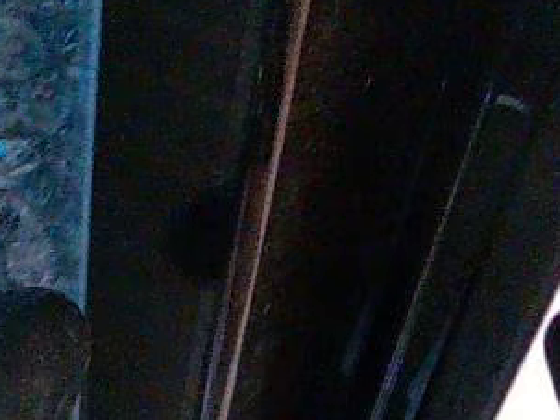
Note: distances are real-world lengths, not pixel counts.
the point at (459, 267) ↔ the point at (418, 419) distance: 34 mm
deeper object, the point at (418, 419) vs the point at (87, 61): the point at (418, 419)
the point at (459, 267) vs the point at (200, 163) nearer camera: the point at (200, 163)
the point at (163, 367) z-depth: 112 mm
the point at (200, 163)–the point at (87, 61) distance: 19 mm
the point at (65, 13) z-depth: 96 mm
